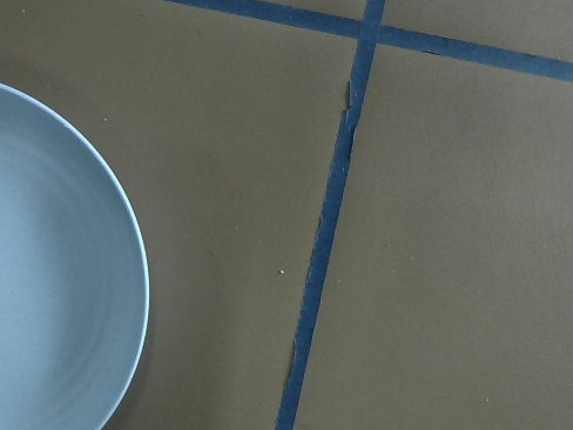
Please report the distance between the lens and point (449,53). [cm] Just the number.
30

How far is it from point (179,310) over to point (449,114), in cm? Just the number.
19

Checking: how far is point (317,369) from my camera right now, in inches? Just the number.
12

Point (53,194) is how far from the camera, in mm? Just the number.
296

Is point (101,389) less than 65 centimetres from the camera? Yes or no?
Yes.

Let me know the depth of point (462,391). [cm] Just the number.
31

